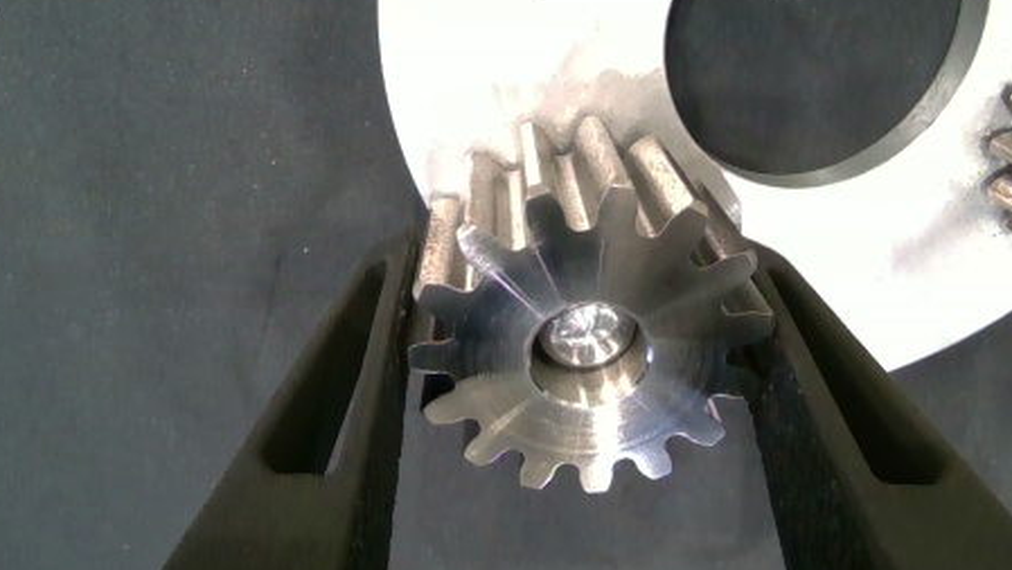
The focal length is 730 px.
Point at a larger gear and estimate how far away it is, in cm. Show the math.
Position in the image: (582, 336)
Edges: (584, 487), (599, 122)
Apparent span = √((599 − 584)² + (487 − 122)²) = 365 px
Real span ≈ 5.6 cm
Distance = focal length × real span / apparent span = 730 × 5.6 / 365 = 11.2 cm
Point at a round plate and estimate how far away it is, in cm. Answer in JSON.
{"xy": [510, 32], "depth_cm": 11.4}
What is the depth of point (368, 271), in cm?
11.1
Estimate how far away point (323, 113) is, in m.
0.124
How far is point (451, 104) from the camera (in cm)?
11.9
